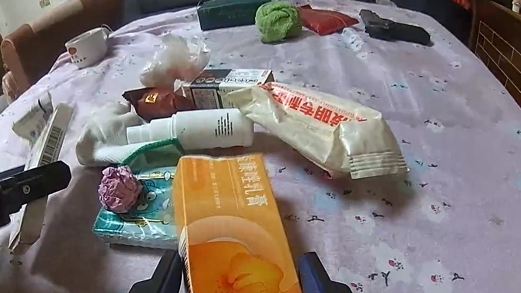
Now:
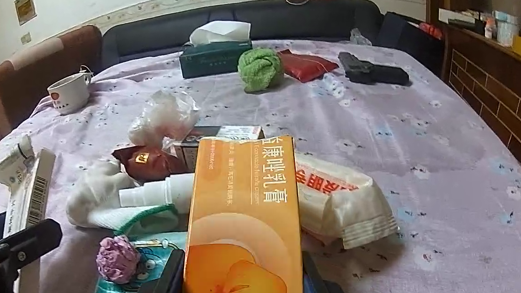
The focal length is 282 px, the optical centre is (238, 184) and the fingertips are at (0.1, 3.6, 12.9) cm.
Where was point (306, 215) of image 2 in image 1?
[313, 146]
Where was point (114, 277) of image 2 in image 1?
[114, 205]
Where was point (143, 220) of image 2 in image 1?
[147, 153]
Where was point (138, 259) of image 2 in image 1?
[139, 191]
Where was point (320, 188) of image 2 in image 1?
[328, 120]
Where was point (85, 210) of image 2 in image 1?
[93, 148]
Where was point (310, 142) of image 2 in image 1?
[322, 88]
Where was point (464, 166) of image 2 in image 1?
[480, 126]
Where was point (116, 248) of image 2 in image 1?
[117, 177]
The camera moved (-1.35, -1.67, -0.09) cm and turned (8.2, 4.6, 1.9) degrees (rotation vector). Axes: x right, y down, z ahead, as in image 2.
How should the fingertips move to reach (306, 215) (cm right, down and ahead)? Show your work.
Match in image 1: (313, 146)
Lens distortion: small
Without the rotation = (313, 146) rotated by (-8.2, -4.6, -1.9) degrees = (288, 185)
Parallax in y = 185 - 215 = -30 px
Pixels from centre = 185 - 184 = 1 px
Depth = (focal length * move down - pixels from centre * move ahead) / parallax = (282 * (-1.67) - 1 * (-0.09)) / (-30) = (-470.94 - (-0.09)) / (-30) = -470.85 / (-30) = 15.7 cm
Right of the camera = (x - centre x) * depth / focal length = (306 - 238) * 15.7 / 282 = 3.8 cm
Down from the camera = (y - centre y) * depth / focal length = (215 - 184) * 15.7 / 282 = 1.7 cm
From the fingertips = (right, down, depth) - fingertips = (3.8, 1.7, 15.7) - (0.1, 3.6, 12.9) = (3.7, -1.9, 2.8) cm
Would closing now pinch that exact spot? no
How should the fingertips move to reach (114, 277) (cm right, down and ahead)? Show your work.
Match in image 1: (114, 205)
Lens distortion: too large to triangulate
Estimated depth ~ 14.2 cm
Right of the camera ~ -7.0 cm
Down from the camera ~ 5.2 cm
From the fingertips = (right, down, depth) - fingertips = (-7.0, 5.2, 14.2) - (0.1, 3.6, 12.9) = (-7.1, 1.6, 1.3) cm
Would closing now pinch that exact spot? no
